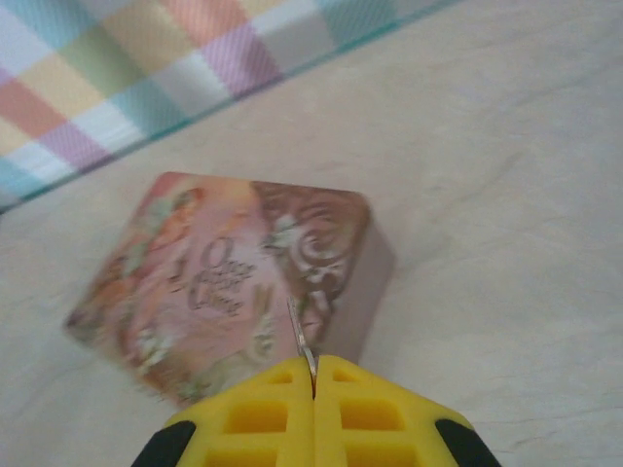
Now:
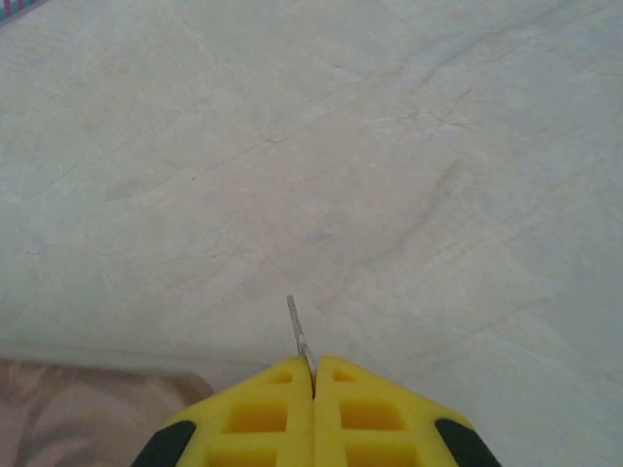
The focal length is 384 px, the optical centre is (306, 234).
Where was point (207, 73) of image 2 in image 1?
[380, 112]
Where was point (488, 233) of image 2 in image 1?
[532, 186]
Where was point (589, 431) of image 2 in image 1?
[577, 277]
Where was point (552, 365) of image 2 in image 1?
[561, 247]
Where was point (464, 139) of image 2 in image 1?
[525, 142]
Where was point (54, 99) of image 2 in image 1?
[290, 125]
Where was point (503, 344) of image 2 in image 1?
[534, 238]
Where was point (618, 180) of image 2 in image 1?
[613, 160]
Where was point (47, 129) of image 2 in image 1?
[285, 139]
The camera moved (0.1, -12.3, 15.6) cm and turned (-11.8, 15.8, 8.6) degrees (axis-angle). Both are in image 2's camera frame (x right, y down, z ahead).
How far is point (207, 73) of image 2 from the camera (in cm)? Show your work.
In image 1: (380, 112)
Lens distortion: small
Corrected for the turn = (380, 112) rotated by (11.8, -15.8, -8.6) degrees = (248, 16)
Disparity in y = 16 - 73 = -57 px
Pixels from centre = 16 - 234 = -218 px
Depth = (focal length · move down - pixels from centre · move ahead) / disparity = (384 · (-12.3) - (-218) · 15.6) / (-57) = (-4723.2 - (-3400.8)) / (-57) = -1322.4 / (-57) = 23.2 cm
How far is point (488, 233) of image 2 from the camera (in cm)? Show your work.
In image 1: (532, 186)
Lens distortion: small
Corrected for the turn = (532, 186) rotated by (11.8, -15.8, -8.6) degrees = (400, 88)
Disparity in y = 88 - 233 = -145 px
Pixels from centre = 88 - 234 = -146 px
Depth = (focal length · move down - pixels from centre · move ahead) / disparity = (384 · (-12.3) - (-146) · 15.6) / (-145) = (-4723.2 - (-2277.6)) / (-145) = -2445.6 / (-145) = 16.9 cm
